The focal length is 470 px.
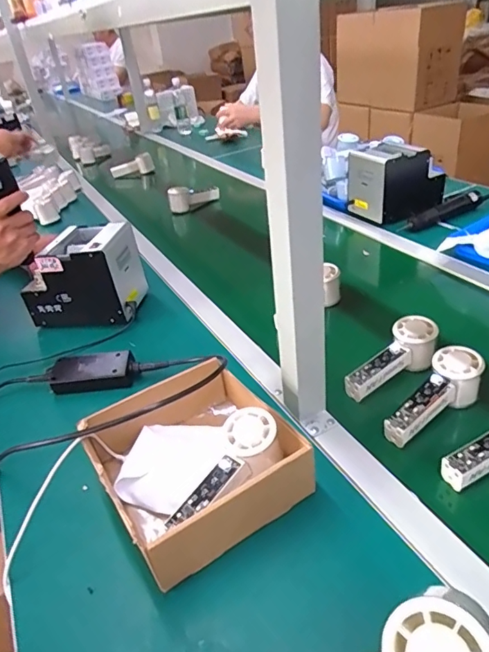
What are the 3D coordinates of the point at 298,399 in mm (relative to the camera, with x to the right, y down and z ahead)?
(65, 88, 567)

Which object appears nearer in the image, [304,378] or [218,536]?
[218,536]

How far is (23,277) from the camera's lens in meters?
0.91

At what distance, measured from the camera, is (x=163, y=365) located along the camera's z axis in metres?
0.69

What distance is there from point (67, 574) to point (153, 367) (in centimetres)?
29.2

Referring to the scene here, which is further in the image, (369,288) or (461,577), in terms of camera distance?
(369,288)

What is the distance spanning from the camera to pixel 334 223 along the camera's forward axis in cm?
119.3

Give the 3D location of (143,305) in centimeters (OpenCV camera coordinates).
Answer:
(-18.7, -3.8, 86.6)

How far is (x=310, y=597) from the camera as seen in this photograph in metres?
0.41

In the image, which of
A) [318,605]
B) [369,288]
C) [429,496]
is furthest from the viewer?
[369,288]

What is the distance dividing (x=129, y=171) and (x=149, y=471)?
4.397 ft

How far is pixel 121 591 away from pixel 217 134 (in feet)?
5.76

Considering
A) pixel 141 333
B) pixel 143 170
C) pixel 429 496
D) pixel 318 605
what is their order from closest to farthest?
pixel 318 605, pixel 429 496, pixel 141 333, pixel 143 170

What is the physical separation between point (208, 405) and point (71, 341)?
32.9 centimetres

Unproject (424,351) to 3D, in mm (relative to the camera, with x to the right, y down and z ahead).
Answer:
(244, 35, 639)

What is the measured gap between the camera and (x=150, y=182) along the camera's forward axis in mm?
1704

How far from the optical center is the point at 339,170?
1.18m

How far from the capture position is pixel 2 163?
0.71 metres

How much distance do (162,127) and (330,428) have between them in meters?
1.96

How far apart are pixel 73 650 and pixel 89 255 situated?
52.6 centimetres

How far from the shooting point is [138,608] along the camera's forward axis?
1.382 ft

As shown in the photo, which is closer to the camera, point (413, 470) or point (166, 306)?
point (413, 470)

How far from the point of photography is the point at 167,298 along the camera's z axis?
2.825 ft
